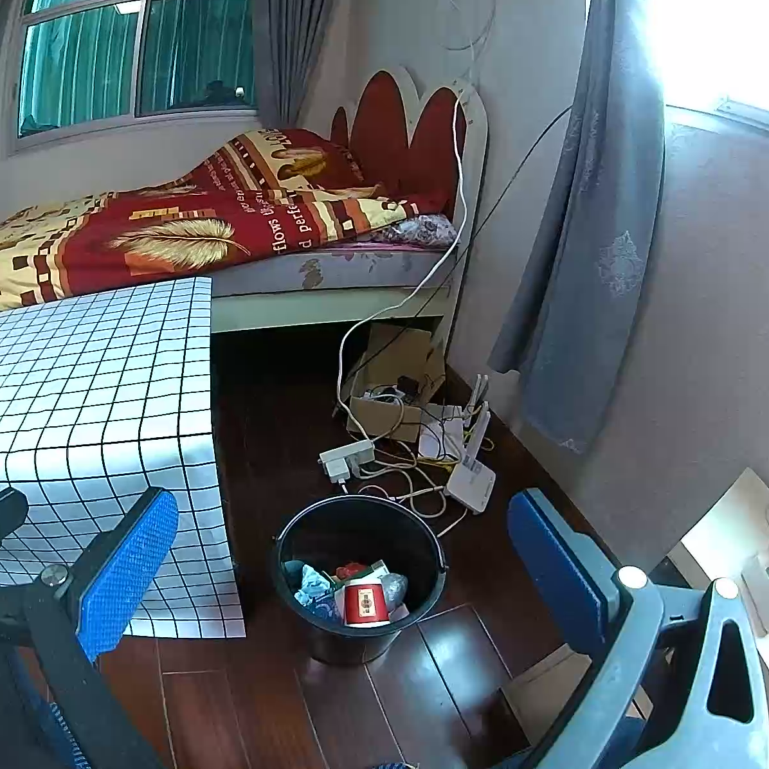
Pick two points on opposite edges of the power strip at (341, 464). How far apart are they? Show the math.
Actual span ≈ 12.9 cm
Endpoints: (324, 470), (374, 455)
Apparent span = sqrt((374 - 324)^2 + (470 - 455)^2) = 52 px
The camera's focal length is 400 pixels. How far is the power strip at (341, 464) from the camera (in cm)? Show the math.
Depth = focal length * actual span / apparent span = 400 * 12.9 / 52 = 99.2 cm
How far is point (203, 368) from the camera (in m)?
0.51
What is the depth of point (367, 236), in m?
0.98
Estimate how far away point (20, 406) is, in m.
0.41
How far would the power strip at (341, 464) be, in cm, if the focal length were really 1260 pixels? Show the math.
Depth = focal length * actual span / apparent span = 1260 * 12.9 / 52 = 312.6 cm
